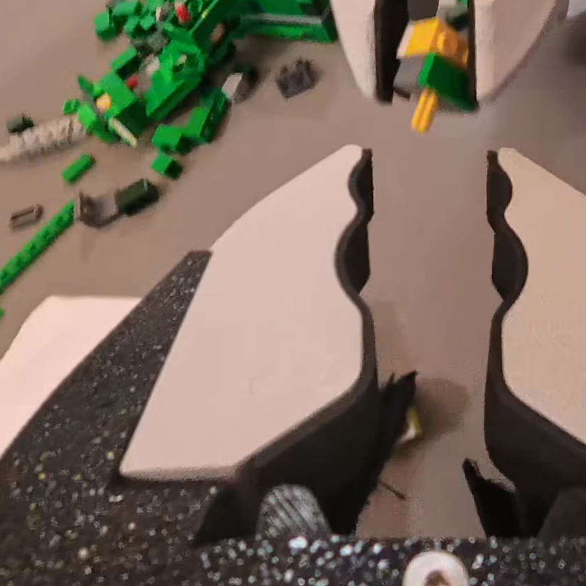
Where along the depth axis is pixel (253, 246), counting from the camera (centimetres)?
10.0 centimetres
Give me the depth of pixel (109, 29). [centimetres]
34.1 centimetres
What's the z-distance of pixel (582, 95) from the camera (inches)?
7.7 inches
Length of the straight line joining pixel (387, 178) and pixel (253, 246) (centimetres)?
13.8 centimetres
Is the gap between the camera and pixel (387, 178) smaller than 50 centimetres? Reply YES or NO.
YES
